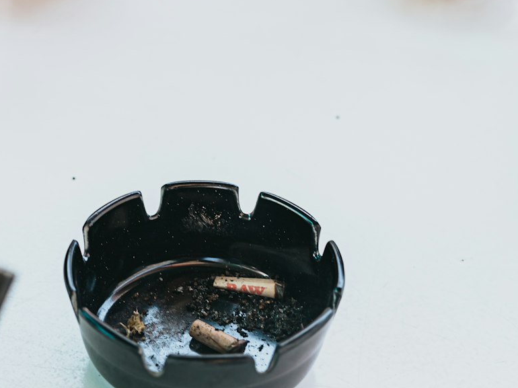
Given the point at column 93, row 12 and the cigarette butt at column 250, row 286, return the one closer to the camera.
cigarette butt at column 250, row 286

The point at column 439, row 371 vs the point at column 400, row 111: is the first one farther from the camera? Write 1 for yes and 0 for no.
0

If I drew a straight line from the cigarette butt at column 250, row 286 to the black ceramic ashtray at column 181, row 290, how long would it be, in meters? Just the number.
0.026

What depth would a depth sensor at the camera report for the point at column 128, row 209, in meters? Just the number.
0.576

What's the range from the camera to the black ceramic ashtray at column 181, row 290, in meters? Just the number.
0.577

What's the length of the vector from the point at column 93, row 12 to the point at column 439, row 371, in meters? Just the number.
0.292

Could you work out the distance between the point at column 400, row 111 and the point at column 128, row 209, in meters? Just the number.
0.188

